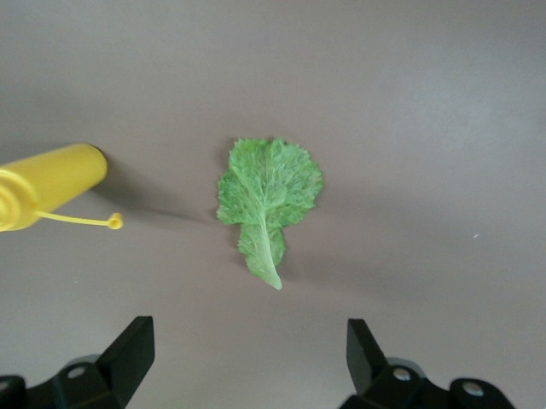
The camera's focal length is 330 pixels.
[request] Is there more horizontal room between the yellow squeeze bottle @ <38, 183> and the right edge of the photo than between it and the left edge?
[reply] Yes
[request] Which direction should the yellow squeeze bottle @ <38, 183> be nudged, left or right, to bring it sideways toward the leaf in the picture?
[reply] Right
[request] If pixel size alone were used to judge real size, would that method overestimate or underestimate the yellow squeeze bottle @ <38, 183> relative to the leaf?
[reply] Overestimate
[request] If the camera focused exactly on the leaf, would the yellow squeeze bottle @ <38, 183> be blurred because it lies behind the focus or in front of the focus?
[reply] In front of the focus
